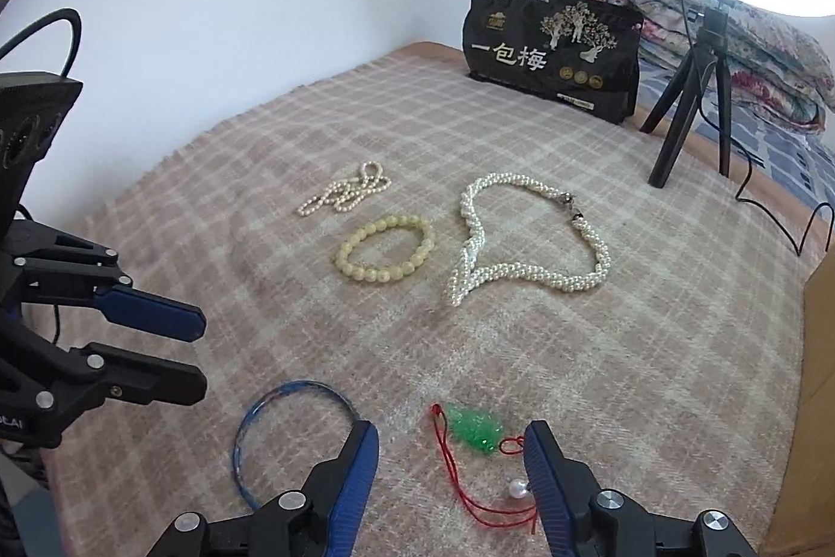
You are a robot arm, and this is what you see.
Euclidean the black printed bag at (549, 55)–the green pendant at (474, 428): 17 inches
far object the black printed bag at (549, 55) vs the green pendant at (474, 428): the black printed bag
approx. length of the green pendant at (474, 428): 1 inch
